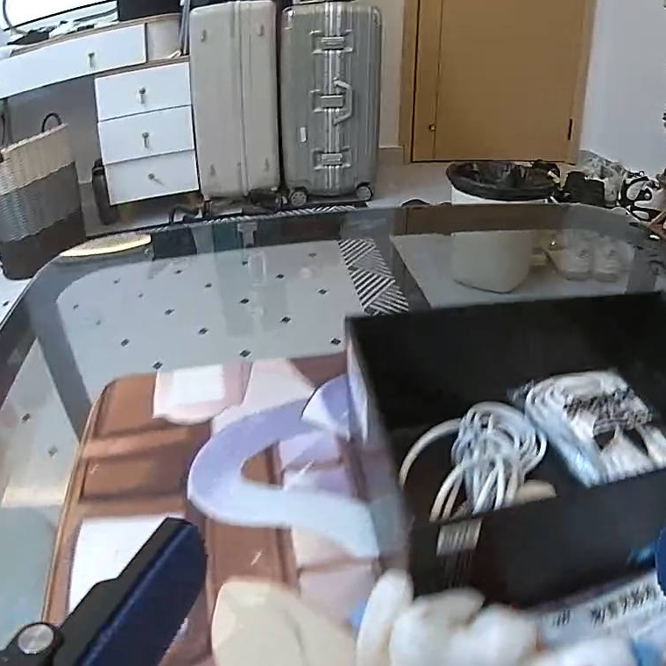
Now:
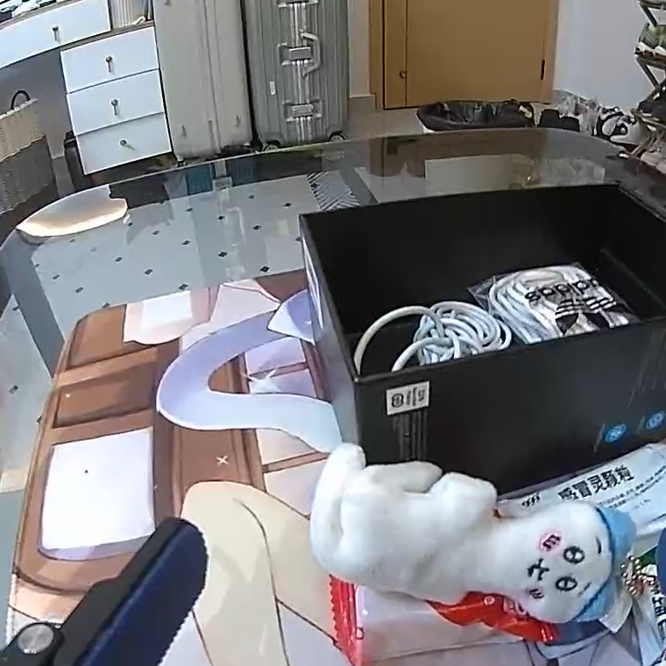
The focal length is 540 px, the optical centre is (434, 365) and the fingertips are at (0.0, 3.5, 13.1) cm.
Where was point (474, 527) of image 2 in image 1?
out of view
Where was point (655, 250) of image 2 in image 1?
out of view
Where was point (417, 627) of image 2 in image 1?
out of view
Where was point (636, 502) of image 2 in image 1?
[661, 620]
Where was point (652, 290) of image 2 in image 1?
out of view
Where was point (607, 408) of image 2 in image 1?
[640, 535]
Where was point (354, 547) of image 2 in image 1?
out of view
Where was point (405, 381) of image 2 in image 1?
[457, 525]
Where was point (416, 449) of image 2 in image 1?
[460, 574]
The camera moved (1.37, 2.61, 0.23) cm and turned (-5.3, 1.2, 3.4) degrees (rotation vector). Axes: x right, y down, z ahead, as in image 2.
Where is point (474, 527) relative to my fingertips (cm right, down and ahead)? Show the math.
Match in image 1: out of view, so can't triangulate
Depth ≈ 13.6 cm
Right of the camera = (x - centre x) * depth / focal length = (474 - 434) * 13.6 / 540 = 1.0 cm
Down from the camera = (y - centre y) * depth / focal length = (527 - 365) * 13.6 / 540 = 4.1 cm
From the fingertips = (right, down, depth) - fingertips = (1.0, 4.1, 13.6) - (0.0, 3.5, 13.1) = (1.0, 0.6, 0.5) cm
Between the fingers? yes
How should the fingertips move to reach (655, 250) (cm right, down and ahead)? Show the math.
Match in image 1: out of view, so can't triangulate
Depth ≈ 25.3 cm
Right of the camera ≈ 11.2 cm
Down from the camera ≈ -5.8 cm
From the fingertips = (right, down, depth) - fingertips = (11.2, -5.8, 25.3) - (0.0, 3.5, 13.1) = (11.2, -9.3, 12.2) cm
Between the fingers? no
